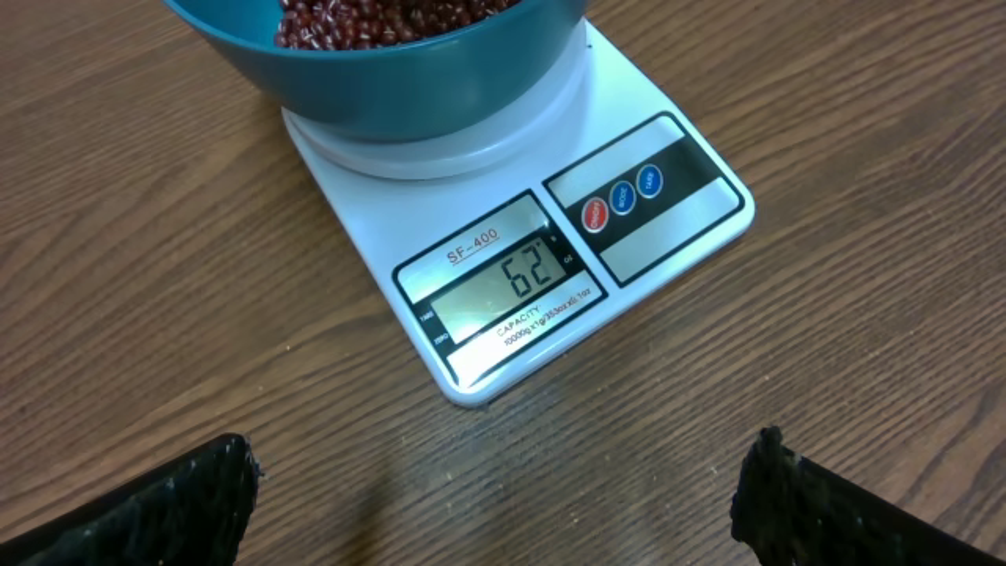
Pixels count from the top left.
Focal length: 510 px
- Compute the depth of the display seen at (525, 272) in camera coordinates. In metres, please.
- The camera is 0.202 metres from the display seen at (525, 272).
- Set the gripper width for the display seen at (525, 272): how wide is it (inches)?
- I'd estimate 0.7 inches.
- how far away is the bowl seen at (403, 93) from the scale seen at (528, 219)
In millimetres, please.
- 73 millimetres or so.
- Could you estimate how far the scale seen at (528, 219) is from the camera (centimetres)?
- It's about 20.9 centimetres away.
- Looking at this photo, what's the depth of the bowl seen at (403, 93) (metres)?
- It's roughly 0.160 metres from the lens.
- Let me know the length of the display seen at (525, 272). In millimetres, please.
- It's about 52 millimetres long.
